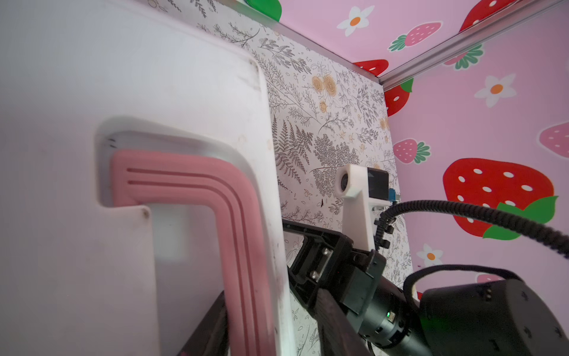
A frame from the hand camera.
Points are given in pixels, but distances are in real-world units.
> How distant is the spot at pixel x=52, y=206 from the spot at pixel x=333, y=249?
Around 16.7 cm
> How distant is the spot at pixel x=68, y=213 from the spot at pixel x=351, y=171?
Around 19.9 cm
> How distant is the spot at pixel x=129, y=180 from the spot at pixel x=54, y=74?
Around 3.9 cm
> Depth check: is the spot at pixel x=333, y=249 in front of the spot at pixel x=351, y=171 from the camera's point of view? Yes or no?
Yes
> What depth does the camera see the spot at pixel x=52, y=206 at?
Around 6.1 cm
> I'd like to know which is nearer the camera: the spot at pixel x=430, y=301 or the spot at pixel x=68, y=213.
The spot at pixel x=68, y=213
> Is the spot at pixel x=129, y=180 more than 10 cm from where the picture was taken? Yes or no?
No
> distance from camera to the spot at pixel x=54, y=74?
Around 6.5 cm
